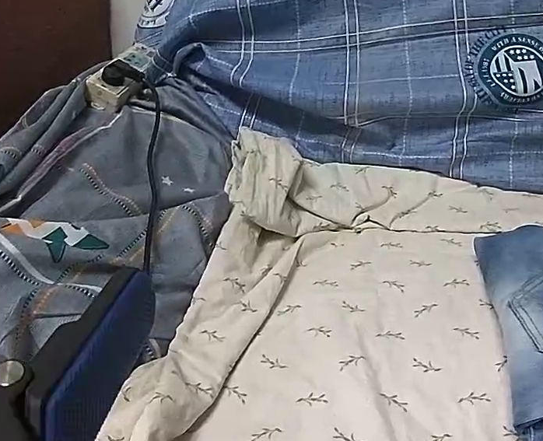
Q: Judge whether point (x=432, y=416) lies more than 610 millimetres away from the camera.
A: no
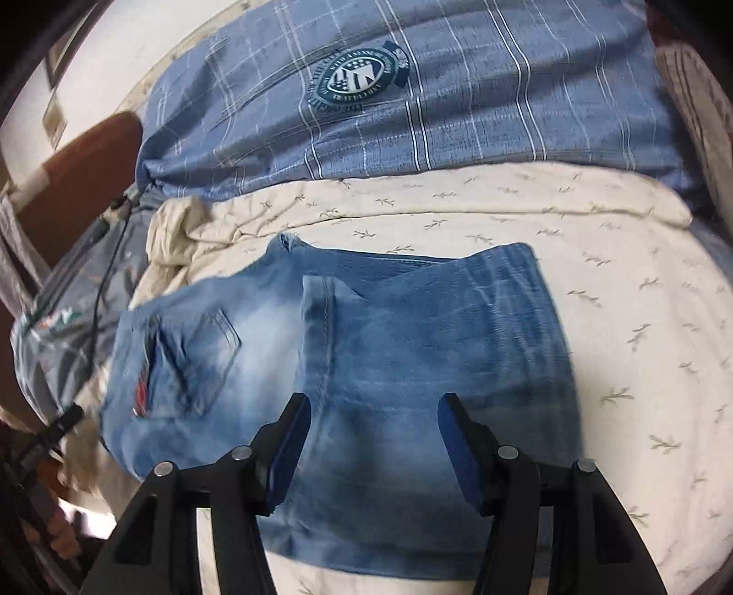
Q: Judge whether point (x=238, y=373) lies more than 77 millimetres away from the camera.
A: yes
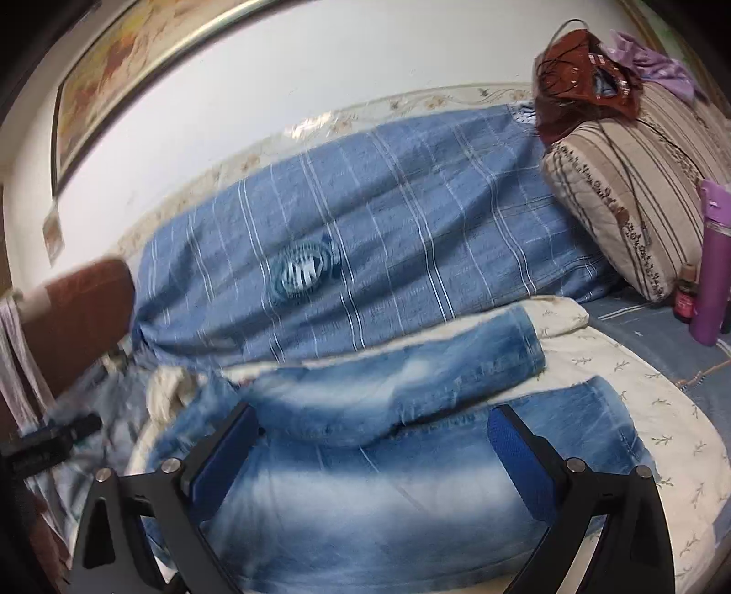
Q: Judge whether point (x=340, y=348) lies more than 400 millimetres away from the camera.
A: yes
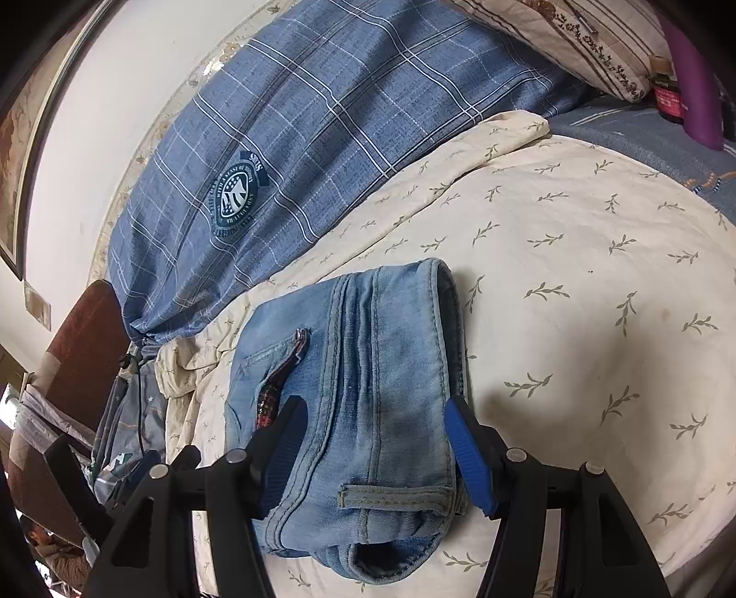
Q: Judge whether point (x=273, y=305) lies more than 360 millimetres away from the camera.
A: no
